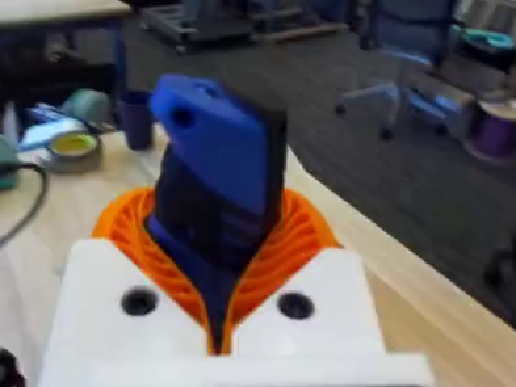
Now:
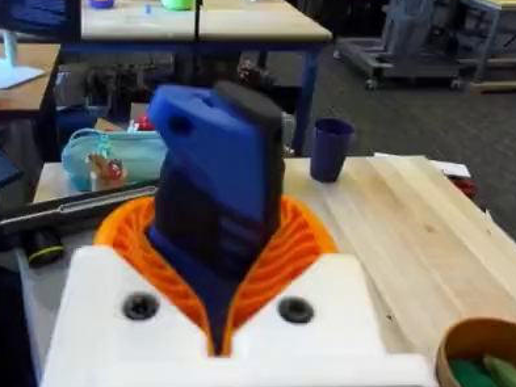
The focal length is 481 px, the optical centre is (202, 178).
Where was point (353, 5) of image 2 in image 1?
out of view
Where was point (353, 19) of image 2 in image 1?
out of view
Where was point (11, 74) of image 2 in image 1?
out of view
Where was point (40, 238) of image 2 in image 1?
out of view
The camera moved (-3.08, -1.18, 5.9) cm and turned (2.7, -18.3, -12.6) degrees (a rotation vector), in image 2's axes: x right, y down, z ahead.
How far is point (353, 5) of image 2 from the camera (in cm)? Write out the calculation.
Match in image 1: out of view, so can't triangulate
Depth by eye ≈ 382.4 cm
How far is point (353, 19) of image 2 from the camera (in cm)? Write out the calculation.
Match in image 1: out of view, so can't triangulate
Depth by eye ≈ 388.1 cm
